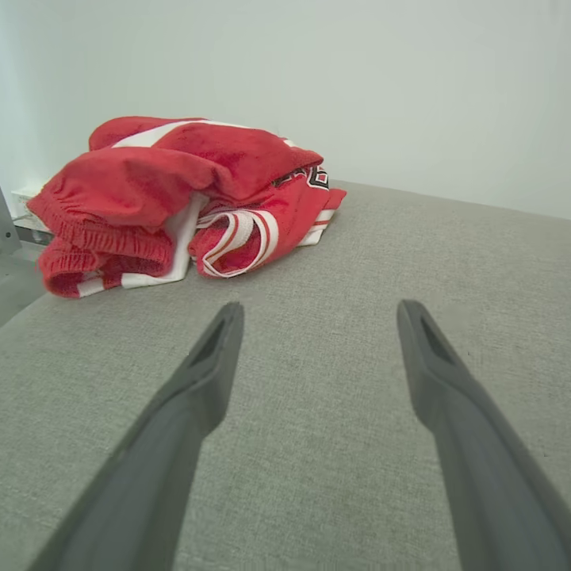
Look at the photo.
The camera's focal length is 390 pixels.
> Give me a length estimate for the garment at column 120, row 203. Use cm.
23.9 centimetres
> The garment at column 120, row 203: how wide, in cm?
10.3 centimetres
